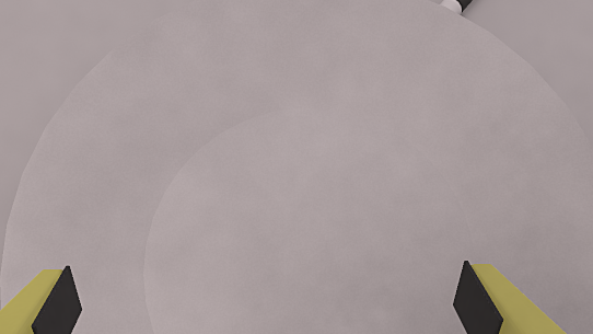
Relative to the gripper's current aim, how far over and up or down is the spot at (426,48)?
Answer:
Right 2.9 inches / up 0.7 inches
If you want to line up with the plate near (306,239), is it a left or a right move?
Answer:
Right
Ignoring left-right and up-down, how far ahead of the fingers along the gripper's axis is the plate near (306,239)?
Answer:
Around 4.0 inches
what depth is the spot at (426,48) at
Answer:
Around 8.6 inches
